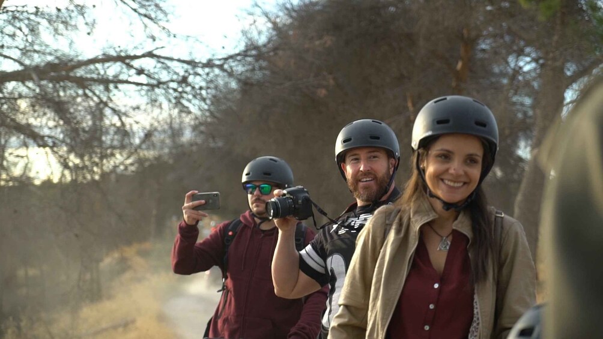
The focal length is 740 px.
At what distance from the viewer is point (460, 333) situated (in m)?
2.59

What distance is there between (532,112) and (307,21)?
495 cm

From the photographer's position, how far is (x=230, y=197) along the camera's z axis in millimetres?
21531

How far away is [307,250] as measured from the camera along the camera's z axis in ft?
12.5

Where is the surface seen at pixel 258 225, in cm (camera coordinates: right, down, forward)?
(-32, 41, 547)

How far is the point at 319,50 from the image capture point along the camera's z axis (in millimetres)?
14711

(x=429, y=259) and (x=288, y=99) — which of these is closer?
(x=429, y=259)

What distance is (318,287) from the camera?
3799mm

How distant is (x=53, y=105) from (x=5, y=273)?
10.8 ft

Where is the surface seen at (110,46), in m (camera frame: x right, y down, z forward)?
(-2.72, -1.76, 10.54)

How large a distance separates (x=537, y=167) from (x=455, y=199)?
11292 mm

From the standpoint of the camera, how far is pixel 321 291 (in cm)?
498

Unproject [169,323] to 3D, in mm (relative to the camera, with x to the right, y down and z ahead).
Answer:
(-3299, 3848, 18469)

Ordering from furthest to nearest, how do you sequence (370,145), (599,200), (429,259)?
(370,145), (429,259), (599,200)

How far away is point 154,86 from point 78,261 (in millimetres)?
3366

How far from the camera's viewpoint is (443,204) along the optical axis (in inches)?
110

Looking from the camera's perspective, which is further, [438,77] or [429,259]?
[438,77]

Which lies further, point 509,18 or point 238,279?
point 509,18

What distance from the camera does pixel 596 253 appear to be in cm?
103

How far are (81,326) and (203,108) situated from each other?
5.27 m

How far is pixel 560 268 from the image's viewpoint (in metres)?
1.07

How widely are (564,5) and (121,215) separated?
809cm

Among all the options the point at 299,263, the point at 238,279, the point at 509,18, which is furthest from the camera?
the point at 509,18
